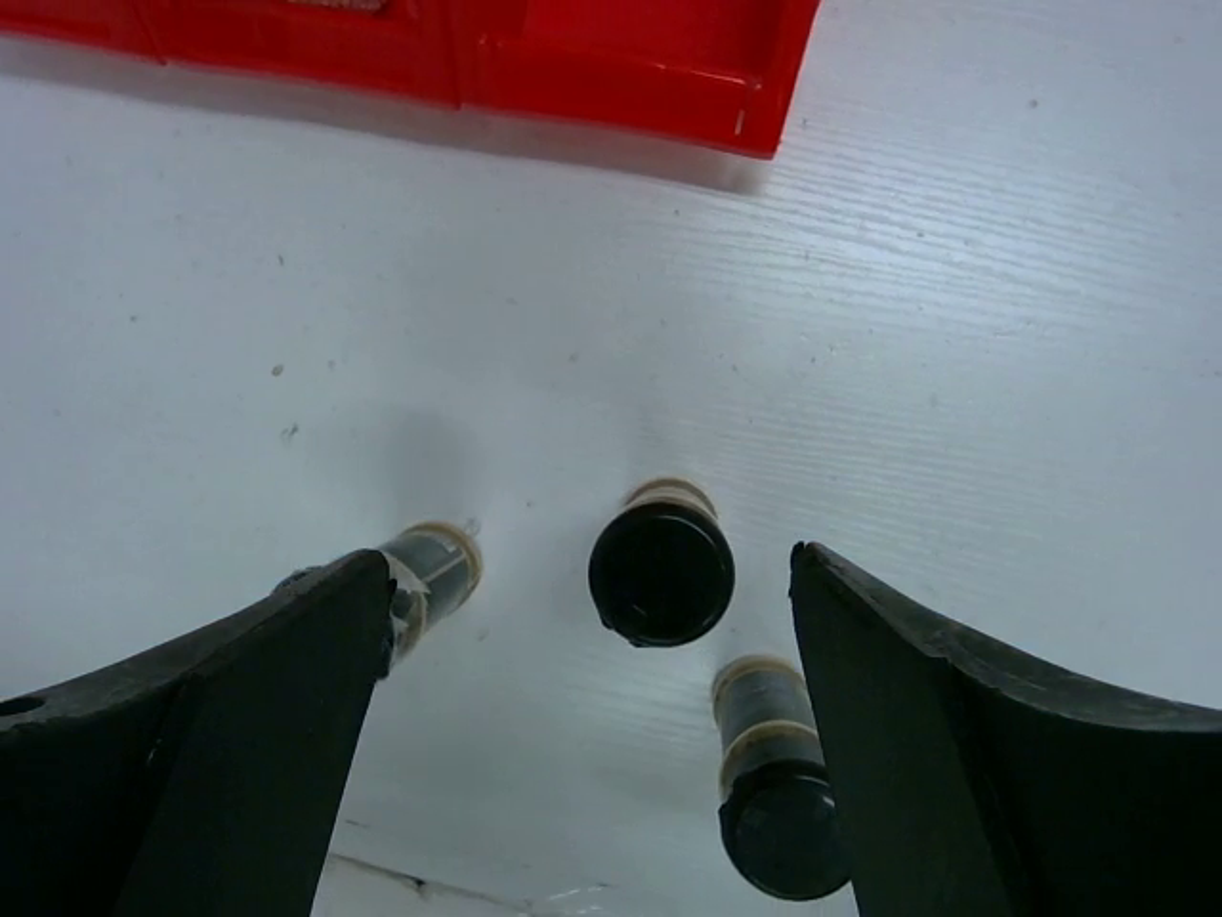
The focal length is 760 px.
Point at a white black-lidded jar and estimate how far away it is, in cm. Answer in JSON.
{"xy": [659, 562], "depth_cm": 20.4}
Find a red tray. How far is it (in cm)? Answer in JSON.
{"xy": [701, 71], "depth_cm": 25.6}
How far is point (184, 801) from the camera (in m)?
0.08
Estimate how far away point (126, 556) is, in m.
0.33
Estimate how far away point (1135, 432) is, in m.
0.29
